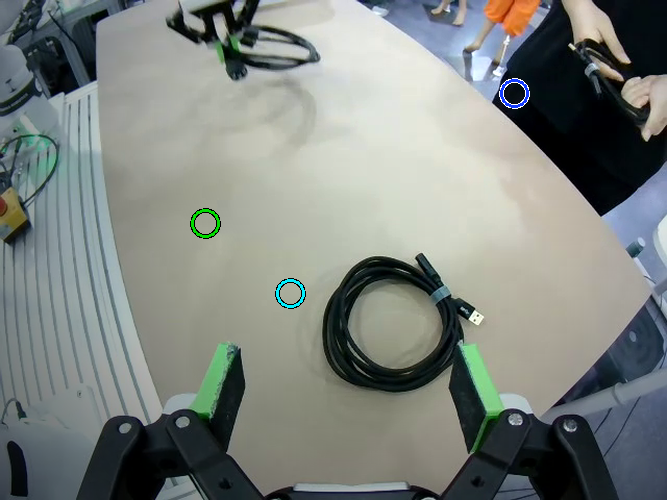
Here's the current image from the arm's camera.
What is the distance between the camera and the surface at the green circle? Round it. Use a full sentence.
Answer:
The depth of the surface at the green circle is 16 in.
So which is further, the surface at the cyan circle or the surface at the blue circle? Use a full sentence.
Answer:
From the camera's viewpoint, the farther of the surface at the cyan circle and the surface at the blue circle is the surface at the blue circle.
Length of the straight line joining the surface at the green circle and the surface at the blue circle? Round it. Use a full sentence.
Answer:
The distance separating the surface at the green circle and the surface at the blue circle is roughly 24 in.
